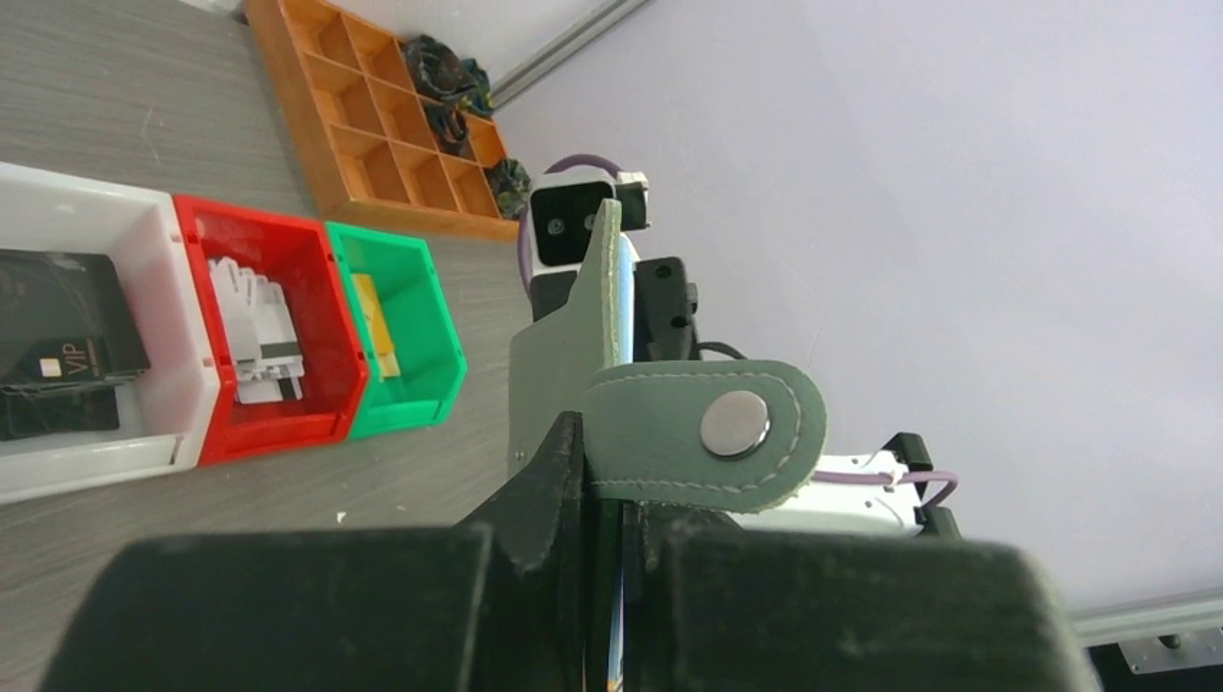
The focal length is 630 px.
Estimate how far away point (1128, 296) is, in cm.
72.8
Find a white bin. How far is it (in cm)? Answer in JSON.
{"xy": [74, 215], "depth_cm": 38.1}
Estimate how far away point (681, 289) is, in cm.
27.5
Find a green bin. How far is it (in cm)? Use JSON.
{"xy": [421, 392], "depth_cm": 62.0}
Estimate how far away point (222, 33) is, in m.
0.62
